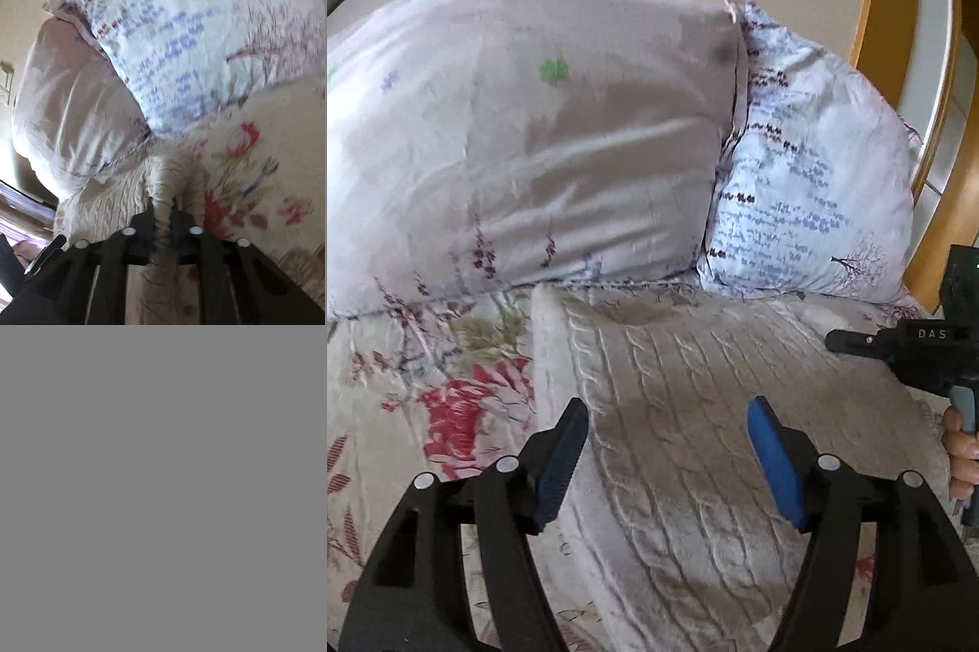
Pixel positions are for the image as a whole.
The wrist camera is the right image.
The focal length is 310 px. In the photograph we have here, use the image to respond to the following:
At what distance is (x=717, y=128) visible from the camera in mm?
270

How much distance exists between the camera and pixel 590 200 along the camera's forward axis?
232 mm

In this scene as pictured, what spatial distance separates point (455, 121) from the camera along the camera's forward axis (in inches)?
5.69

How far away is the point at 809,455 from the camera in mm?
79

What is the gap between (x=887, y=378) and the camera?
24.6 centimetres

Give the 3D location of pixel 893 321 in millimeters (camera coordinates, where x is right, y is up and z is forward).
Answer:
(390, 8, 388)

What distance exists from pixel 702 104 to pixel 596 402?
27.6cm

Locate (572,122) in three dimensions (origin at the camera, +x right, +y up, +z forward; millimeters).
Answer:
(-62, 151, 187)

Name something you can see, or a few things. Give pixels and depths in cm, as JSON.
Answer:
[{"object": "pillow", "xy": [496, 176], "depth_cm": 18.0}]

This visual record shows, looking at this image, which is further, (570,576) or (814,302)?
(814,302)

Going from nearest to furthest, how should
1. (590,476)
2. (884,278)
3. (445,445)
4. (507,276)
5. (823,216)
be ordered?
(590,476), (445,445), (507,276), (823,216), (884,278)

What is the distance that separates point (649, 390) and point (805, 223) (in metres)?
0.27

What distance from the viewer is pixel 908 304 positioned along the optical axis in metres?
0.45

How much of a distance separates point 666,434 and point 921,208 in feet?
5.76

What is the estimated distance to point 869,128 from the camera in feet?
0.94

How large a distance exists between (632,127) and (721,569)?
0.30m

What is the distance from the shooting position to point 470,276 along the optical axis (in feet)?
0.74

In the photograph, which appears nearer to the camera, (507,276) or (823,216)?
(507,276)
